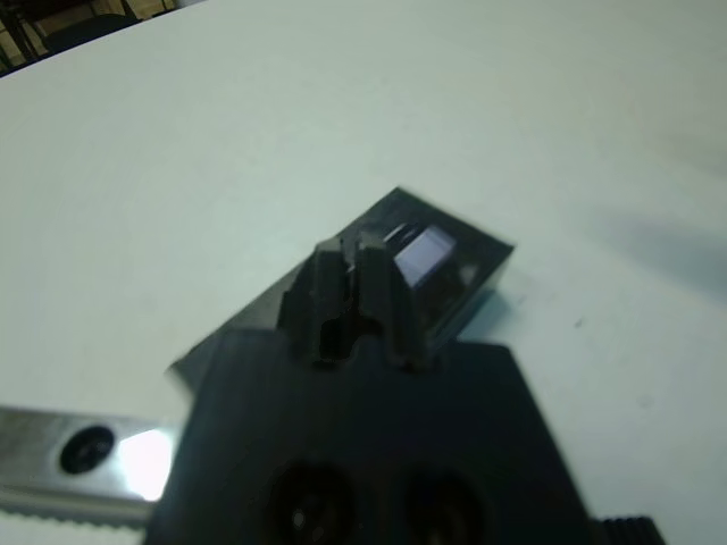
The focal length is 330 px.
**Question:** Does pixel (462, 270) sit beyond the 2 in mark from the camera?
**Answer:** yes

**Question:** Would pixel (459, 254) be more than 6 in from the camera in this shot?
**Answer:** no

**Question:** Find which of pixel (492, 262) and pixel (232, 130) lies farther from the camera. Answer in a sentence.
**Answer:** Measured from the camera, the farther of pixel (492, 262) and pixel (232, 130) is pixel (232, 130).

